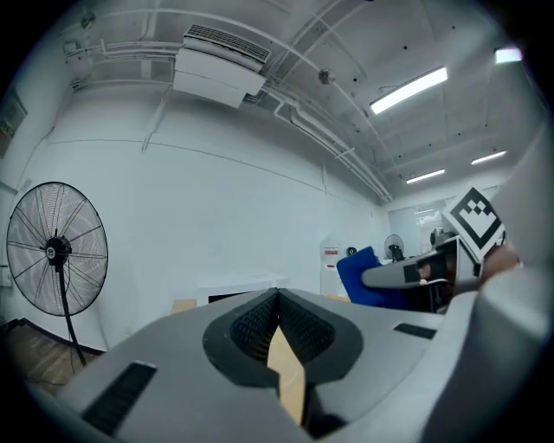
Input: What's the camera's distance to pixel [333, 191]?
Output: Roughly 2481 millimetres from the viewpoint.
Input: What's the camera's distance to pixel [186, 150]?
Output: Roughly 1151 millimetres from the viewpoint.
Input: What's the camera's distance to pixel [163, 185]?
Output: Roughly 979 millimetres from the viewpoint.
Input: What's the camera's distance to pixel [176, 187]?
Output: Roughly 1049 millimetres from the viewpoint.
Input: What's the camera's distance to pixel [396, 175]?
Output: Roughly 3522 millimetres from the viewpoint.
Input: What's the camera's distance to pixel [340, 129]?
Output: Roughly 2292 millimetres from the viewpoint.
